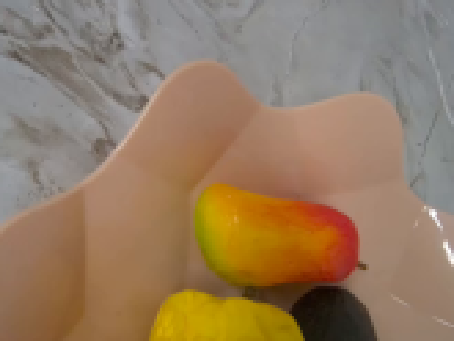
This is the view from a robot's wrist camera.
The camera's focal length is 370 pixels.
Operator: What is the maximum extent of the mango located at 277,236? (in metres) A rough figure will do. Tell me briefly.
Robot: At its longest, the mango located at 277,236 measures roughly 0.08 m.
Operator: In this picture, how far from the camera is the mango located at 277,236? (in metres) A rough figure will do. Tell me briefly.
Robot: Along the camera's viewing axis, the mango located at 277,236 is 0.16 m out.
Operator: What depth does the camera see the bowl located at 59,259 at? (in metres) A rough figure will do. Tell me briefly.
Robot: The bowl located at 59,259 sits 0.13 m from the camera.
